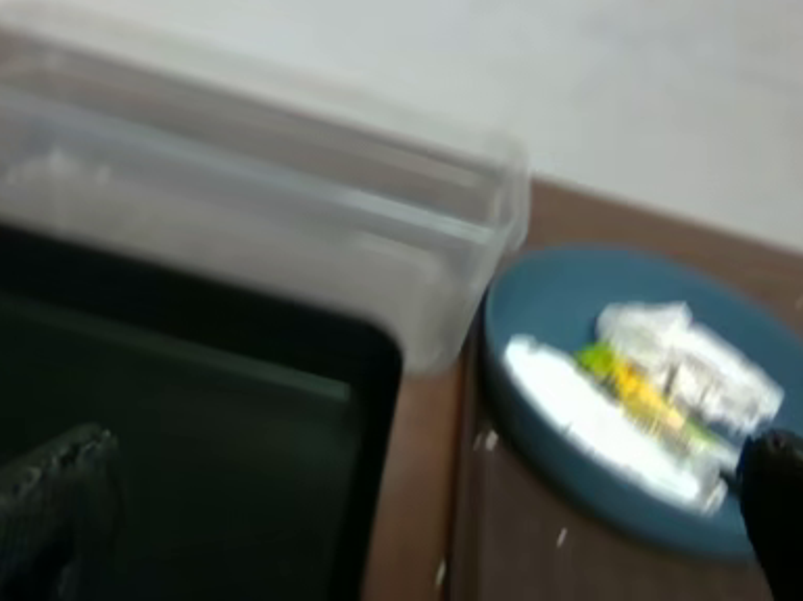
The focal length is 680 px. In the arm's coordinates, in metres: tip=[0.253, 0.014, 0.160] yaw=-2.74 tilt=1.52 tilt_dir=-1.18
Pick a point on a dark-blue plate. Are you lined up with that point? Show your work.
Dark-blue plate: pixel (549, 295)
Going straight down, the gripper lands: below the picture
Error right in the picture: about 0.108 m
Error up in the picture: about 0.269 m
Picture right, in the arm's axes = (cos(yaw), sin(yaw)) = (cos(-2.74), sin(-2.74)) = (-0.920, -0.391)
Picture up, in the arm's axes = (-sin(yaw), cos(yaw)) = (0.391, -0.920)
Move = error right * picture right + error up * picture up = 0.108 * (-0.920, -0.391) + 0.269 * (0.391, -0.920) = (0.006, -0.290) m
Goal = tip + move = (0.253, 0.014) + (0.006, -0.290) = (0.259, -0.276) m
Length of the move = sqrt(0.006^2 + (-0.290)^2) = 0.290 m
Lined up (within 0.02 m)? 0.290 >= 0.02, so no
